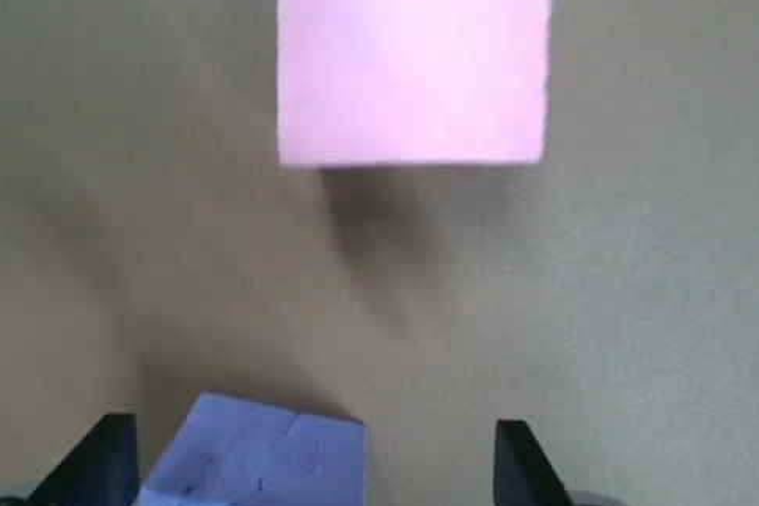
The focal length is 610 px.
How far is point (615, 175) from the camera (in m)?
0.20
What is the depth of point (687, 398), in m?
0.21
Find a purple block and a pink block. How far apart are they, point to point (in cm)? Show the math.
Purple block: at (253, 492), depth: about 17.4 cm
Pink block: at (415, 0), depth: about 13.9 cm
Offset across the image: about 13.6 cm
Depth offset = 17.4 - 13.9 = 3.5 cm
Total distance = sqrt(offset across the image^2 + depth offset^2) = sqrt(13.6^2 + 3.5^2) = 14.0 cm
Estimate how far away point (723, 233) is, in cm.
19.9
